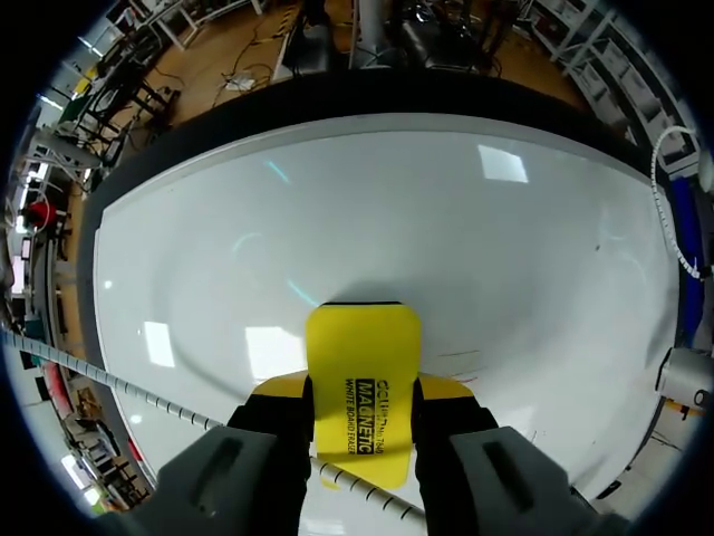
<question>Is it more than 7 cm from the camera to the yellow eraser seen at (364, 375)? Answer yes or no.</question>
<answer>Yes</answer>
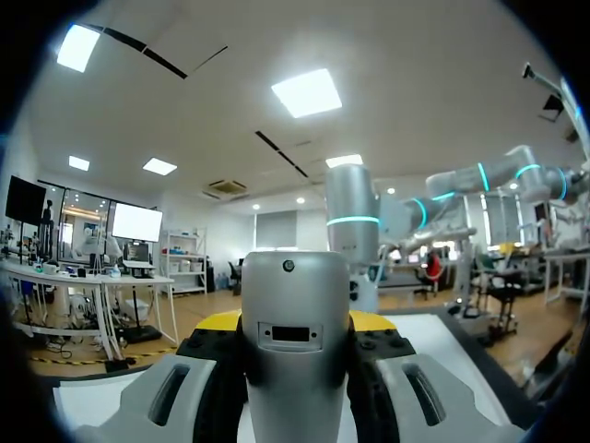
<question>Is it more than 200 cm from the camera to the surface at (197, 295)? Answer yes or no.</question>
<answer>Yes</answer>
